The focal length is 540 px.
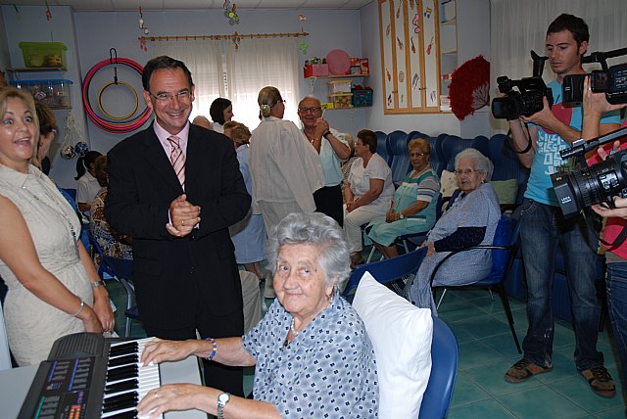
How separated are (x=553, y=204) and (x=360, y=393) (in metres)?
1.64

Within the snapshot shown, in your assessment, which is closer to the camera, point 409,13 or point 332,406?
point 332,406

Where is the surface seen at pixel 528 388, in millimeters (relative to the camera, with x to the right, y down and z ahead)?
(1064, 885, 2672)

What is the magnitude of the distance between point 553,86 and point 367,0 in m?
5.45

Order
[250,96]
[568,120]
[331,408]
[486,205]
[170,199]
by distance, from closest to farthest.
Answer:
[331,408] → [170,199] → [568,120] → [486,205] → [250,96]

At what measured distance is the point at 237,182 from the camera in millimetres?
2102

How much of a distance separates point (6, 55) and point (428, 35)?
5.07 meters

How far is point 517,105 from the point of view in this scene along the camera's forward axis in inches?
92.6

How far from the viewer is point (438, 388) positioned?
1.36 meters

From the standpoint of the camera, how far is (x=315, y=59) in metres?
7.74

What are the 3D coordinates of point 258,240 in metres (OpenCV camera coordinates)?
(-0.43, 0.24, 4.21)

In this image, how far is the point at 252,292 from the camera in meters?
2.71

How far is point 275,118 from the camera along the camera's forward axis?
3760mm

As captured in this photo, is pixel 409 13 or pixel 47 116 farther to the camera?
pixel 409 13

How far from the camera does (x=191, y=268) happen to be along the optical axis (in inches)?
77.5

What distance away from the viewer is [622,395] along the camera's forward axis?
251 cm

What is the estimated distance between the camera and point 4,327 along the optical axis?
5.60 ft

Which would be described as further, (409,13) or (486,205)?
(409,13)

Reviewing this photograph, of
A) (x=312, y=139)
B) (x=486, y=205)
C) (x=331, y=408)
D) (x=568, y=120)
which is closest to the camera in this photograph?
(x=331, y=408)

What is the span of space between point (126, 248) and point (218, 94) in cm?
448

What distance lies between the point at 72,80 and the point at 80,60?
1.52 feet

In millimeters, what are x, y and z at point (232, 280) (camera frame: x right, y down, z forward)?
(-311, 273, 2074)

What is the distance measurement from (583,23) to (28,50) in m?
6.23
